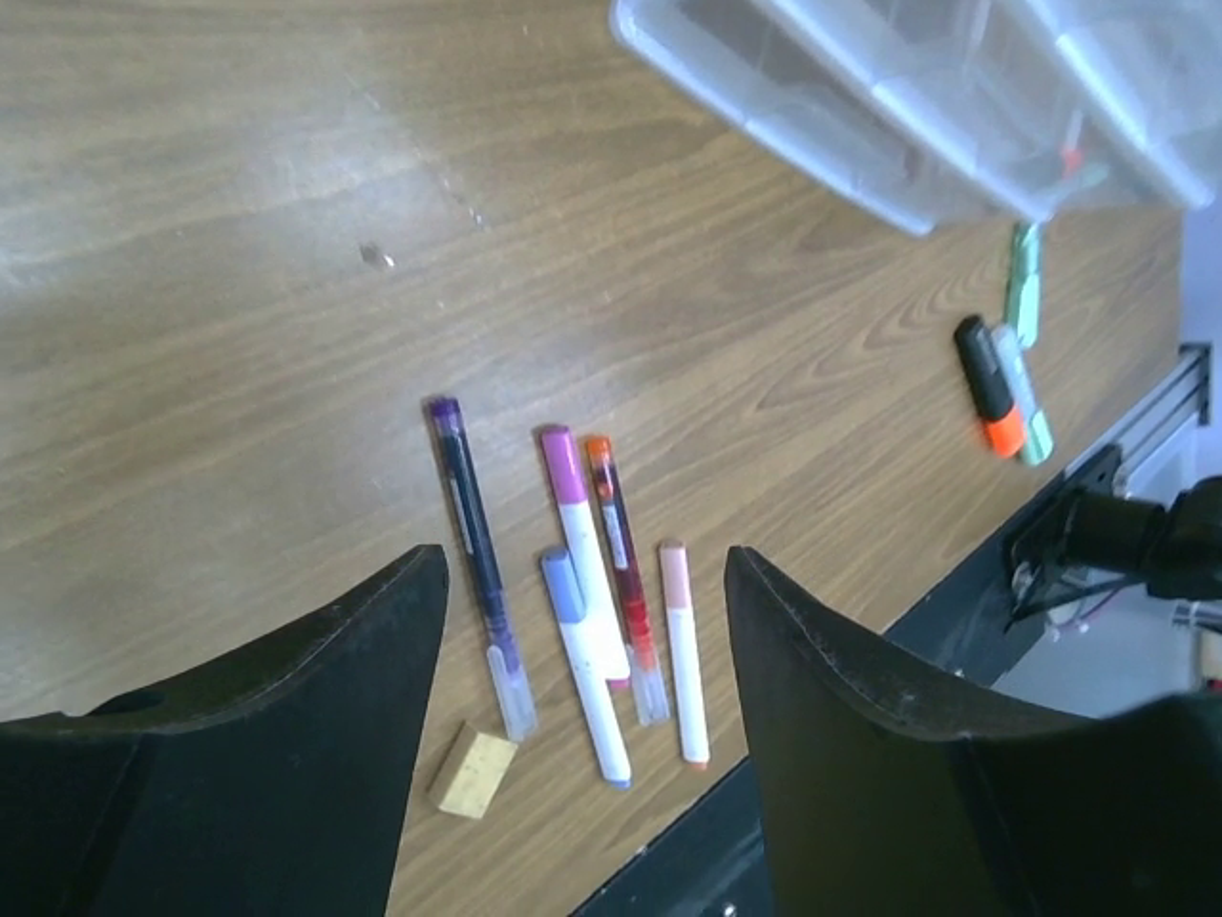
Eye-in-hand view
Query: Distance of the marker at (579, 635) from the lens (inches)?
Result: 12.5 inches.
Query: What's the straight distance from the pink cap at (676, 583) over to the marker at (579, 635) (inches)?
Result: 2.2 inches.
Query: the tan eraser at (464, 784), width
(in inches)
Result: 0.9 inches.
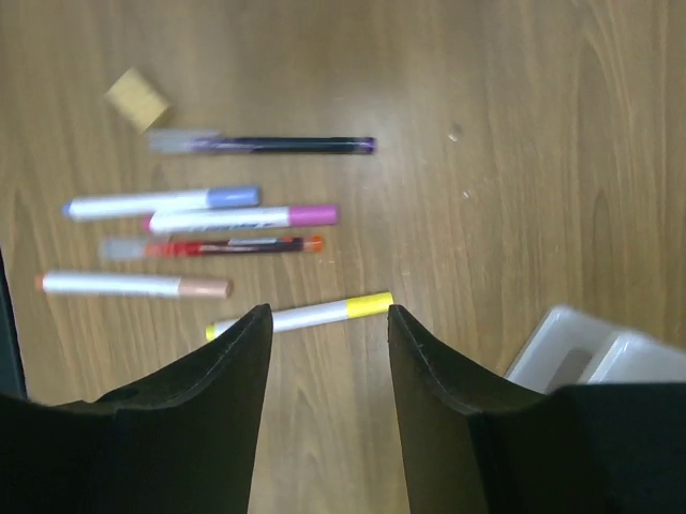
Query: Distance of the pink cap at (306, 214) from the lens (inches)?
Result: 10.3 inches.
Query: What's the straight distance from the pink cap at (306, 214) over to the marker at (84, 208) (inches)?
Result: 5.5 inches.
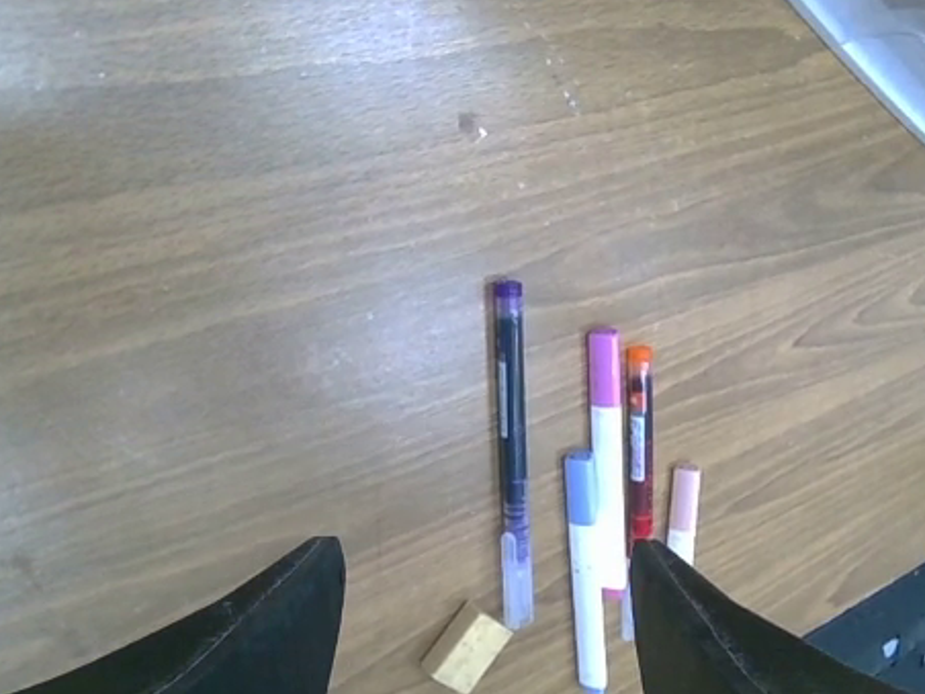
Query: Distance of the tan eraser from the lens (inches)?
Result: 12.6 inches.
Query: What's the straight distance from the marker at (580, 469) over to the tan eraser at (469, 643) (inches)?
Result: 3.3 inches.
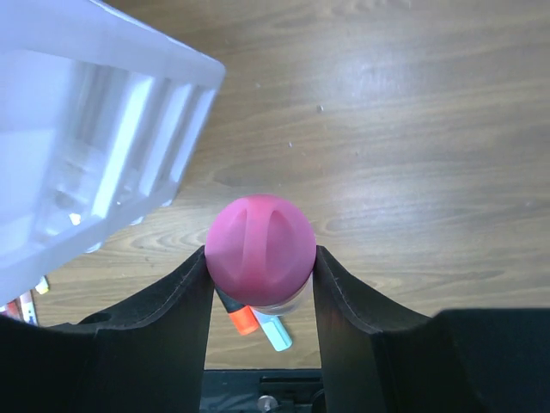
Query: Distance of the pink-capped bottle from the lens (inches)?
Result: 4.6 inches.
